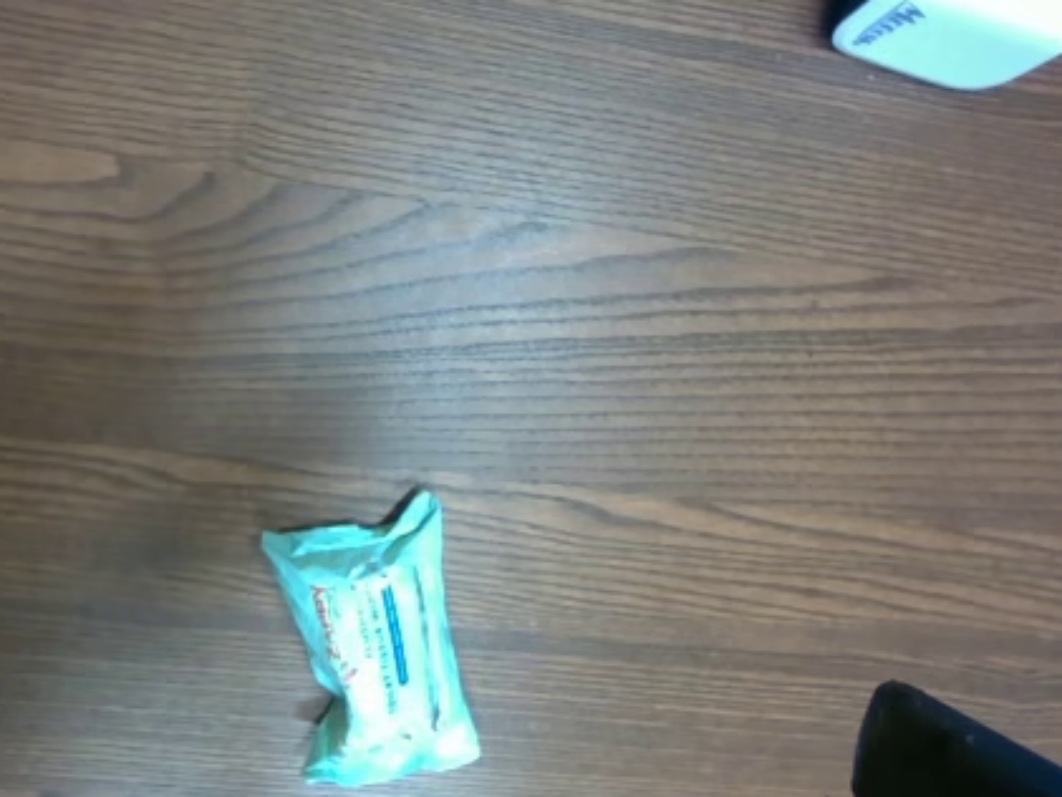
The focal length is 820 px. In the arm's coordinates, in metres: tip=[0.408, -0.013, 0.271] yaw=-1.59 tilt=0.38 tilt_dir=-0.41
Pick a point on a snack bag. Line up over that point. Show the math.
Snack bag: at (361, 573)
Where the gripper would land: (317, 448)
Offset right in the picture ≈ 0.018 m
Offset up in the picture ≈ -0.051 m
Picture right, in the arm's axes = (cos(yaw), sin(yaw)) = (cos(-1.59), sin(-1.59)) = (-0.019, -1.000)
Picture up, in the arm's axes = (-sin(yaw), cos(yaw)) = (1.000, -0.019)
Move = offset right × picture right + offset up × picture up = 0.018 × (-0.019, -1.000) + (-0.051) × (1.000, -0.019) = (-0.051, -0.017) m
New position = tip + move = (0.408, -0.013) + (-0.051, -0.017) = (0.357, -0.030) m
Distance to move = √((-0.051)² + (-0.017)²) = 0.054 m
Lined up before the move (within 0.02 m)? 0.054 ≥ 0.02, so no
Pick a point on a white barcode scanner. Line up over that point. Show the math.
White barcode scanner: at (959, 34)
Where the gripper would land: (317, 448)
Offset right in the picture ≈ 0.267 m
Offset up in the picture ≈ 0.180 m
Picture right, in the arm's axes = (cos(yaw), sin(yaw)) = (cos(-1.59), sin(-1.59)) = (-0.019, -1.000)
Picture up, in the arm's axes = (-sin(yaw), cos(yaw)) = (1.000, -0.019)
Move = offset right × picture right + offset up × picture up = 0.267 × (-0.019, -1.000) + 0.180 × (1.000, -0.019) = (0.175, -0.270) m
New position = tip + move = (0.408, -0.013) + (0.175, -0.270) = (0.583, -0.283) m
Distance to move = √(0.175² + (-0.270)²) = 0.322 m
Lined up before the move (within 0.02 m)? 0.322 ≥ 0.02, so no
